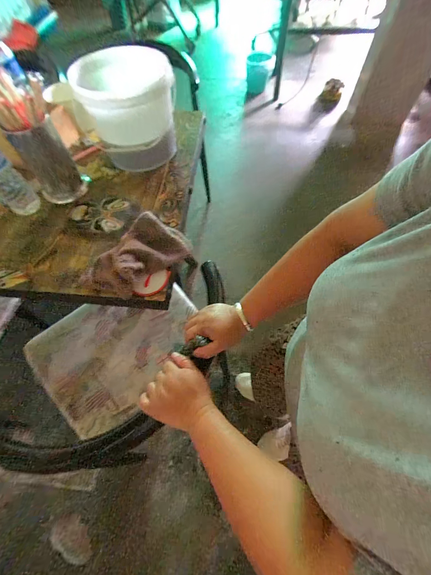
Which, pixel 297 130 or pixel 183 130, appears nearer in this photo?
pixel 183 130

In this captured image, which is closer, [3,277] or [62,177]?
[3,277]

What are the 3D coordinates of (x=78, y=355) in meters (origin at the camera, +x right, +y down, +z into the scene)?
(-0.399, 0.198, 0.752)

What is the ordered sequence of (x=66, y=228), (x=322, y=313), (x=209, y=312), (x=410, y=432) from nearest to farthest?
(x=410, y=432) < (x=322, y=313) < (x=209, y=312) < (x=66, y=228)

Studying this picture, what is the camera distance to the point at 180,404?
1.185 ft

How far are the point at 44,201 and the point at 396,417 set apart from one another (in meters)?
0.816

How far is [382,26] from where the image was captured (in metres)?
1.899

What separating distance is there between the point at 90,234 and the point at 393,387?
64.0 cm

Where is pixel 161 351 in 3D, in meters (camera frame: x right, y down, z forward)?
(-0.158, 0.186, 0.756)

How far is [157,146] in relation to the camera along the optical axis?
702 mm

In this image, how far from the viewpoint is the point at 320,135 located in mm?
2015

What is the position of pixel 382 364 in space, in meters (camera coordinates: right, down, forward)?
(0.112, 0.052, 0.173)

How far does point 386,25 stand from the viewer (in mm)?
1889

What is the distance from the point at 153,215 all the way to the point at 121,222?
9.6 cm

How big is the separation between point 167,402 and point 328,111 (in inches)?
110.07

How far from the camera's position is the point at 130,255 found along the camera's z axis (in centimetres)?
52.4

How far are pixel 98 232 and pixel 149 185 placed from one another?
18.6 cm

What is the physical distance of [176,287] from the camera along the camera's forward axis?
2.828ft

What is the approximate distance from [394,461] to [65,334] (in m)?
0.846

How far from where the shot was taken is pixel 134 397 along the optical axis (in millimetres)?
693

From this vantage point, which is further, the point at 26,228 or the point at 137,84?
the point at 137,84

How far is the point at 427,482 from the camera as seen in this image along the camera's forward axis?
0.130 metres

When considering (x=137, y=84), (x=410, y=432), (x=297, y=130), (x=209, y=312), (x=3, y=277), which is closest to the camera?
(x=410, y=432)
